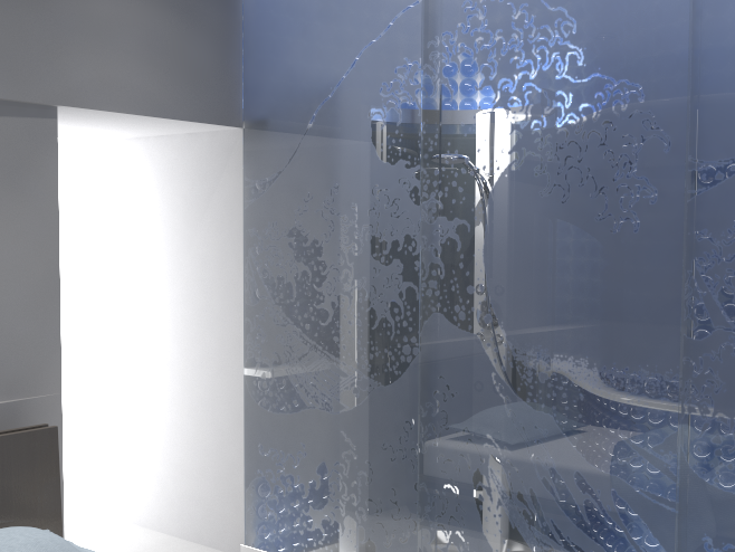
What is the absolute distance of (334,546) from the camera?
13.9ft

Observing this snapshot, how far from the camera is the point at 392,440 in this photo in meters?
4.01

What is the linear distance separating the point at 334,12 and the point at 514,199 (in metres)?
1.19

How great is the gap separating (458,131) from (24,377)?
1.87 m

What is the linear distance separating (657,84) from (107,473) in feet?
11.6

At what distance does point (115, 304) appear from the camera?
17.0 feet

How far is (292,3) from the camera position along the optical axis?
14.1 feet

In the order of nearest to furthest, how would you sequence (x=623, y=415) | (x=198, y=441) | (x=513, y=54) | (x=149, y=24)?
(x=623, y=415) → (x=513, y=54) → (x=149, y=24) → (x=198, y=441)

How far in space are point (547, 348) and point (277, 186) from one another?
1.50 meters

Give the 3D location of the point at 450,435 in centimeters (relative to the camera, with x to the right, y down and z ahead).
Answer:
(32, 61, 380)

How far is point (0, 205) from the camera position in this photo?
3635 millimetres

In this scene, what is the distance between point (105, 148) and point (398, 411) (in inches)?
89.6

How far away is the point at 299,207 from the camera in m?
4.30

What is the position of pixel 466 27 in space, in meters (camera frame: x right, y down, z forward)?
(0.37, -0.92, 3.70)

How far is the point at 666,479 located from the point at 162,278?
2.71 meters

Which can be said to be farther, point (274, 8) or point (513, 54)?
point (274, 8)

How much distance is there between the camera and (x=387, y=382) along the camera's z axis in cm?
402

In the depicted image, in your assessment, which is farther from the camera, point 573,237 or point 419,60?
point 419,60

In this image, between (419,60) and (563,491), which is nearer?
(563,491)

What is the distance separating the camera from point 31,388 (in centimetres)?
375

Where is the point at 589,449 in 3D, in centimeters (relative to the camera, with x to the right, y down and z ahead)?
(77, 60, 342)

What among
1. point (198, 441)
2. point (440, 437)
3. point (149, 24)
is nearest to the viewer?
point (440, 437)

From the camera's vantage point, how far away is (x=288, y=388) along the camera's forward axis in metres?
4.38
